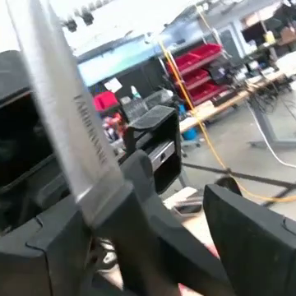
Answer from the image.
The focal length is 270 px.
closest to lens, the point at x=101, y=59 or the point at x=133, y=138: point at x=133, y=138
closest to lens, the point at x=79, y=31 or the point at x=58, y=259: point at x=58, y=259
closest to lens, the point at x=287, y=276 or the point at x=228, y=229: point at x=287, y=276
